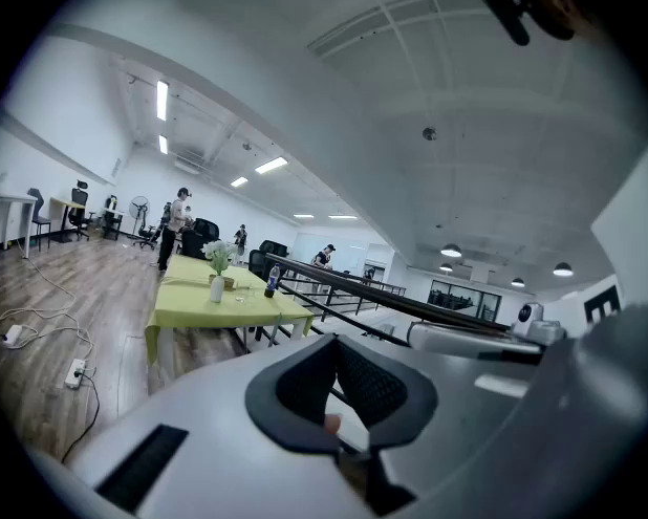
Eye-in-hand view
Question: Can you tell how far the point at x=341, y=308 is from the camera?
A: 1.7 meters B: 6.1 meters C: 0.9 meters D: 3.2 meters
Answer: D

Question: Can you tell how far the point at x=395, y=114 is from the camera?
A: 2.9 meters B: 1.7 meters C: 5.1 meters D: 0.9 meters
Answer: B

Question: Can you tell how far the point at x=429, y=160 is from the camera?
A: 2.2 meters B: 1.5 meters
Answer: A

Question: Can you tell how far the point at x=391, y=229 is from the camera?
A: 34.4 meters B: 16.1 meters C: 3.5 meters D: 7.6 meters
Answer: C

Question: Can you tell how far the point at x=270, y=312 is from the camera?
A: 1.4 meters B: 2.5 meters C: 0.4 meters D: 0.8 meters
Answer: D

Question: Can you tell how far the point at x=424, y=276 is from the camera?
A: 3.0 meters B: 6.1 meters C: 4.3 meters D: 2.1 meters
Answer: B

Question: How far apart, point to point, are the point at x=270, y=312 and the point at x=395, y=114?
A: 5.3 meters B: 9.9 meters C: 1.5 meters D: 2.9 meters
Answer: D

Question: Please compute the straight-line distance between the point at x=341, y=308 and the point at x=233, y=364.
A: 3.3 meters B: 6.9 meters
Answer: A

